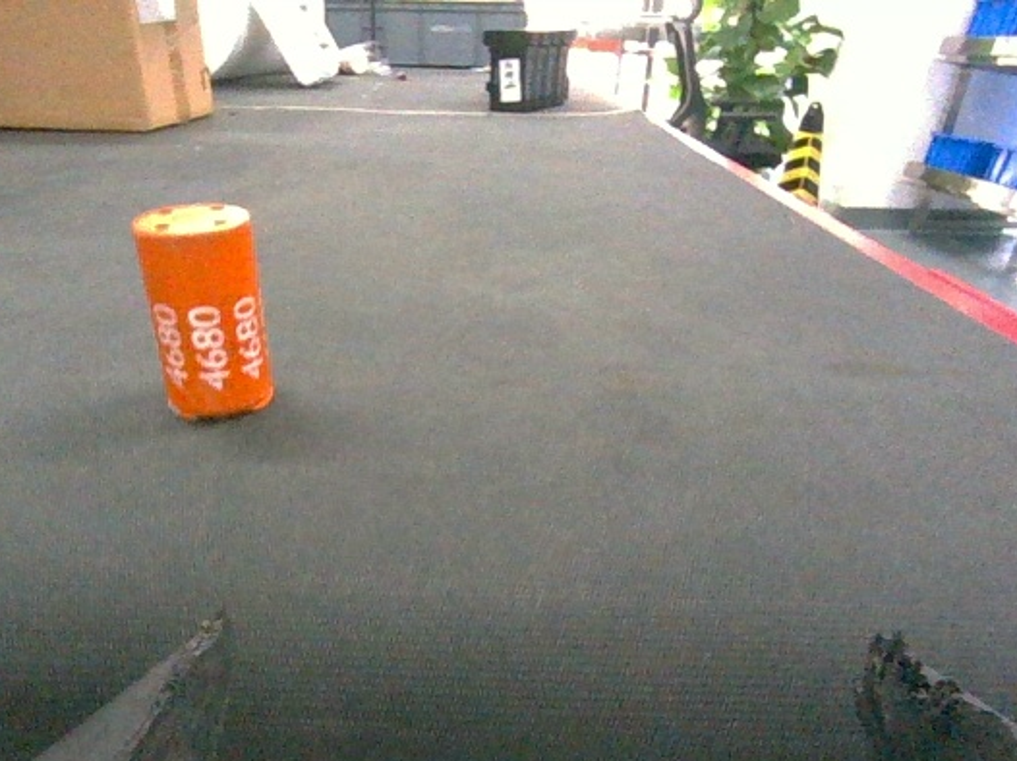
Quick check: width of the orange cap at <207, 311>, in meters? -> 0.043 meters
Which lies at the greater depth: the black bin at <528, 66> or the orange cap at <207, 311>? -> The black bin is farther.
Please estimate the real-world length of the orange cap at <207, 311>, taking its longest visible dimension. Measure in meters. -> Roughly 0.084 meters at its longest.
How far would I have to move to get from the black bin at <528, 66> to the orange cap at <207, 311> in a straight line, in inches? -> Approximately 50.6 inches.
